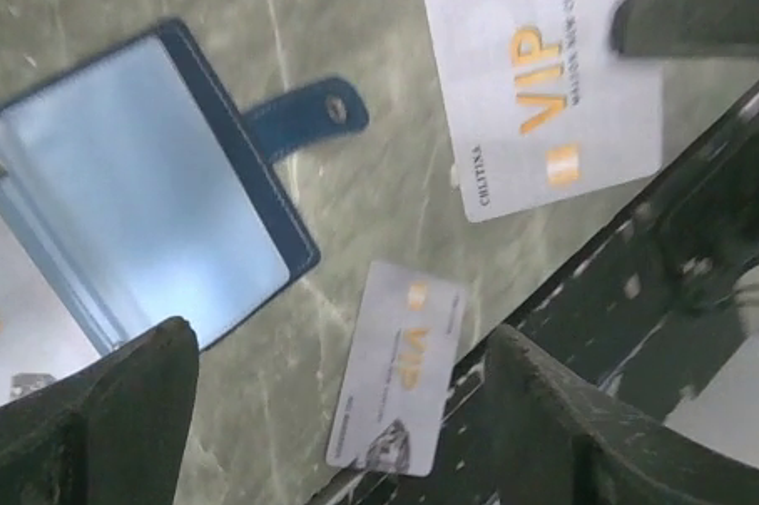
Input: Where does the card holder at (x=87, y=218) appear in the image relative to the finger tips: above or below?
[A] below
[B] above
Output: [B]
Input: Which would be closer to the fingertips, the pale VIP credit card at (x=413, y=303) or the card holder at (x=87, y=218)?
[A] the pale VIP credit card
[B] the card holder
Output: [B]
